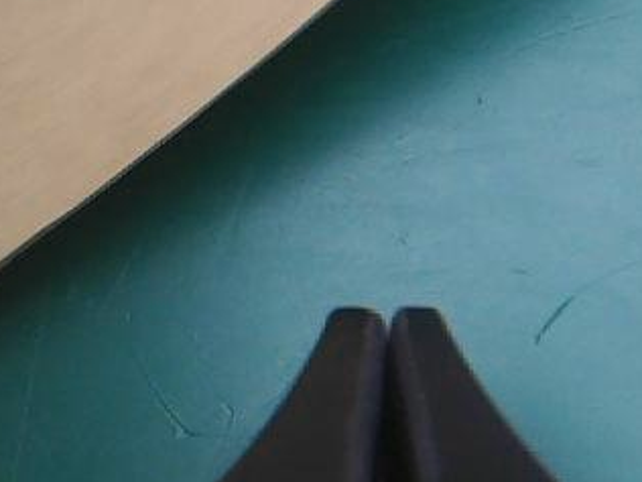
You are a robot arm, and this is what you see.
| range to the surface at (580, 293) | 20.8 centimeters |
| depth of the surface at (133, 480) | 21.5 centimeters |
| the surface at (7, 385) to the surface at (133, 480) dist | 3.4 centimeters |
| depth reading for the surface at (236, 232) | 22.1 centimeters |
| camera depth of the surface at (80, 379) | 22.0 centimeters |
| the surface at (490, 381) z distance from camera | 20.8 centimeters |
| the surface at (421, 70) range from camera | 22.2 centimeters |
